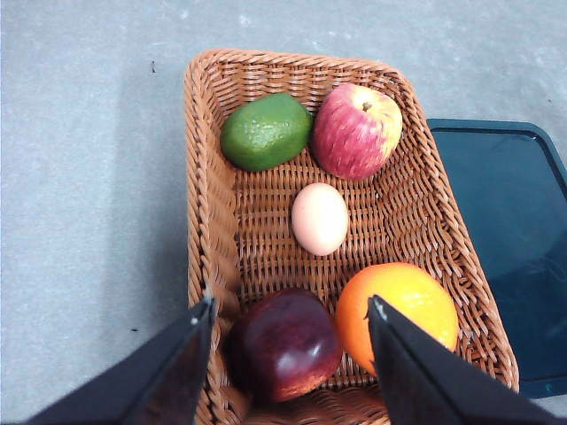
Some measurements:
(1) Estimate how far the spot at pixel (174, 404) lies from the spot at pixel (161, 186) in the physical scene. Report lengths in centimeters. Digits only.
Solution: 26.6
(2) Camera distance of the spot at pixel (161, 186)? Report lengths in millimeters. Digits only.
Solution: 335
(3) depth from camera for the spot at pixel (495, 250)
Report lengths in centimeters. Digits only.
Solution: 36.9
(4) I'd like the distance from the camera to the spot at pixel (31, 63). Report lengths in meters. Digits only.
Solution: 0.369
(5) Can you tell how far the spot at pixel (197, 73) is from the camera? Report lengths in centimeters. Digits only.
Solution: 31.6
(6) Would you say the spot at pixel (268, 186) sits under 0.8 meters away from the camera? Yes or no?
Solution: yes
